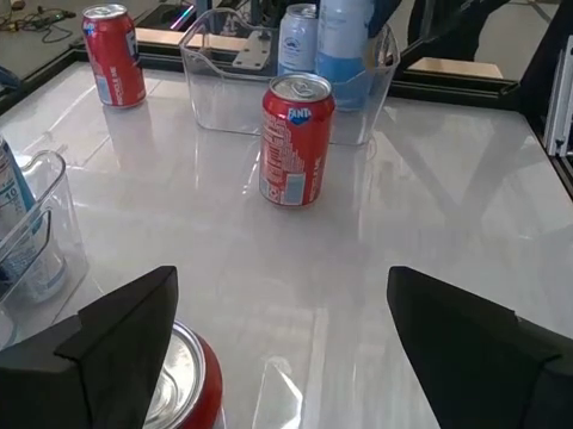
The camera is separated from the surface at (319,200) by 43 centimetres.
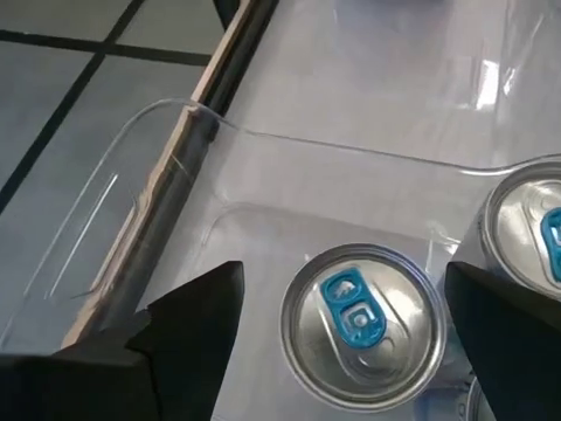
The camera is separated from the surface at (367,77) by 34 centimetres.
